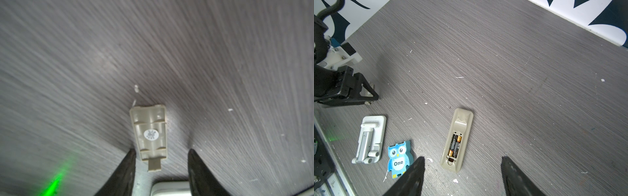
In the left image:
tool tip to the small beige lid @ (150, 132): 2.7 cm
